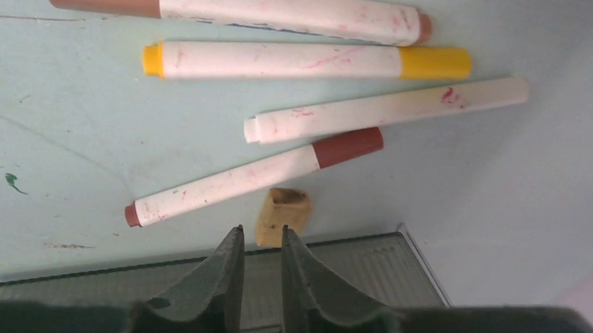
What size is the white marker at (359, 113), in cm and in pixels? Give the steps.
True size ~ 12.4 cm
Endpoints: (244, 131), (528, 88)
Size in pixels = sqrt((528 - 244)**2 + (131 - 88)**2) = 287 px
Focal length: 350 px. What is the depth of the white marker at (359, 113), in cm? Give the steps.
Depth = focal length * true size / size in pixels = 350 * 12.4 / 287 = 15.1 cm
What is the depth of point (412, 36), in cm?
12.0
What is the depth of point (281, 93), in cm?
14.0
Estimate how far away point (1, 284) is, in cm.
18.3
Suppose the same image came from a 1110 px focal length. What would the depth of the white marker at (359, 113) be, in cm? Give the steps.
Depth = focal length * true size / size in pixels = 1110 * 12.4 / 287 = 48.0 cm
